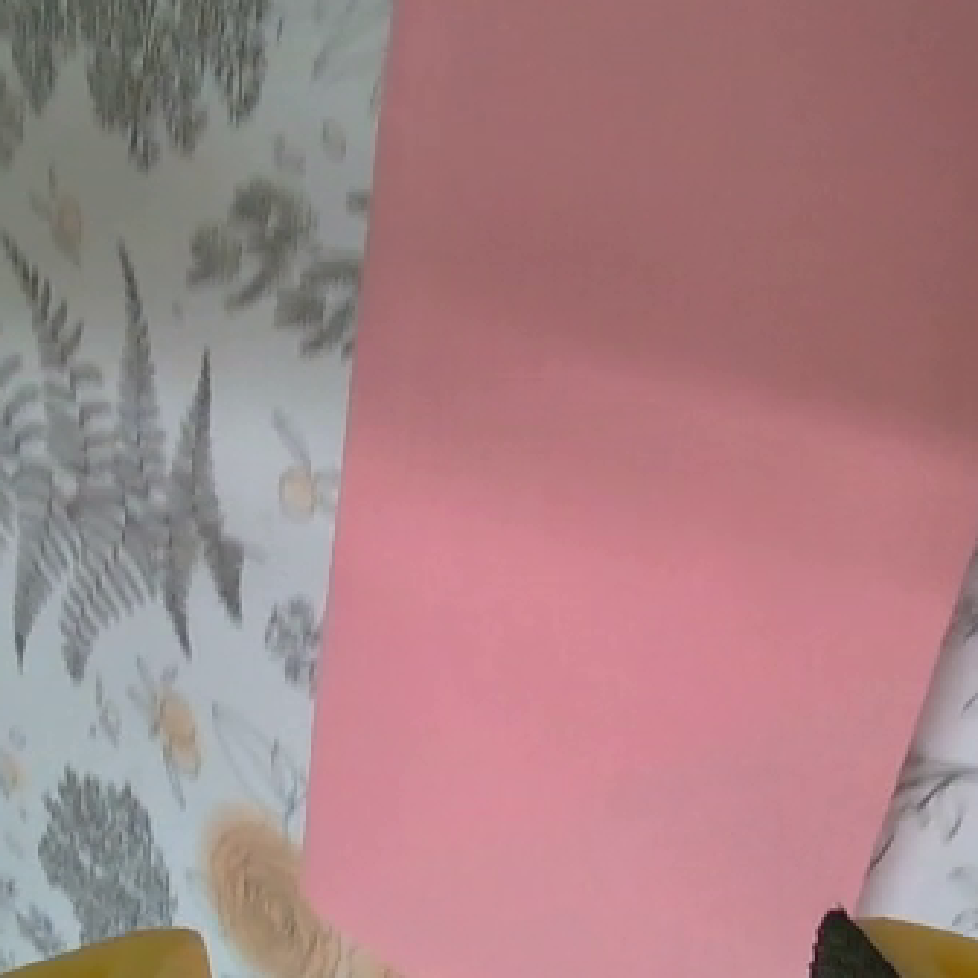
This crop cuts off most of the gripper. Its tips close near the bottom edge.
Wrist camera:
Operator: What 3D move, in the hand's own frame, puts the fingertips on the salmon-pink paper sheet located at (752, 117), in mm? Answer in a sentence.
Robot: Shift 28 millimeters to the right, 61 millimeters up and 70 millimeters forward.
